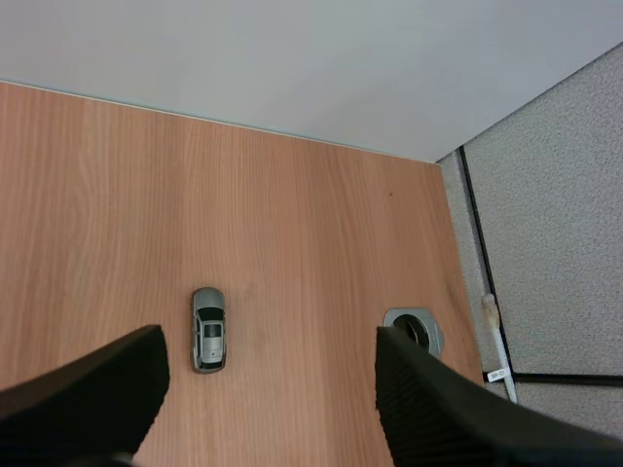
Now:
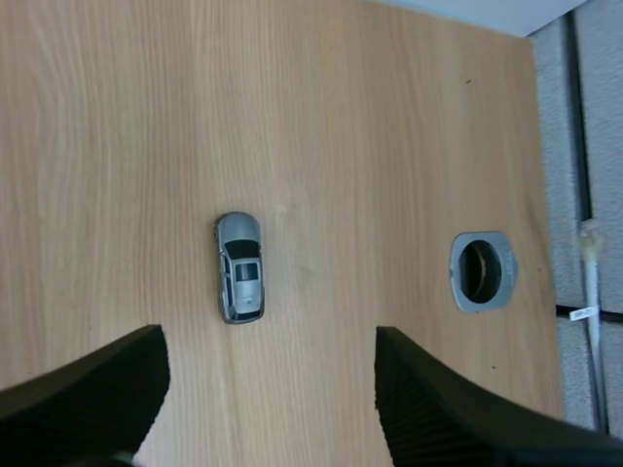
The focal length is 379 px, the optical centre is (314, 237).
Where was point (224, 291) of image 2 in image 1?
[195, 346]
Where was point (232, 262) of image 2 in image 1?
[202, 323]
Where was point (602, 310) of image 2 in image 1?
[513, 372]
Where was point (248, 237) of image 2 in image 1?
[216, 306]
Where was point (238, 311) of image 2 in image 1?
[204, 361]
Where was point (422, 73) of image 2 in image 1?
[354, 189]
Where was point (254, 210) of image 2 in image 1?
[222, 287]
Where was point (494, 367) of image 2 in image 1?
hidden
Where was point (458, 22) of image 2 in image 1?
[380, 154]
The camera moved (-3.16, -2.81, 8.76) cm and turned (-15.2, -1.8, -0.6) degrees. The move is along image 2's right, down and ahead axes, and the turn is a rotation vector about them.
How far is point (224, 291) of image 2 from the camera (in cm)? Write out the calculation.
In image 1: (195, 346)
Lens distortion: small
With the camera's turn undone = (195, 346) rotated by (15.2, 1.8, 0.6) degrees = (212, 241)
Shift in y = 241 - 291 = -50 px
Pixels from centre = 241 - 237 = 4 px
Depth = (focal length * move down - pixels from centre * move ahead) / shift = (379 * (-2.81) - 4 * 8.76) / (-50) = (-1064.99 - 35.04) / (-50) = -1100.03 / (-50) = 22.0 cm
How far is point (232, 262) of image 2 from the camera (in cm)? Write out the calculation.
In image 1: (202, 323)
Lens distortion: small
With the camera's turn undone = (202, 323) rotated by (15.2, 1.8, 0.6) degrees = (217, 220)
Shift in y = 220 - 262 = -42 px
Pixels from centre = 220 - 237 = -17 px
Depth = (focal length * move down - pixels from centre * move ahead) / shift = (379 * (-2.81) - (-17) * 8.76) / (-42) = (-1064.99 - (-148.92)) / (-42) = -916.07 / (-42) = 21.8 cm
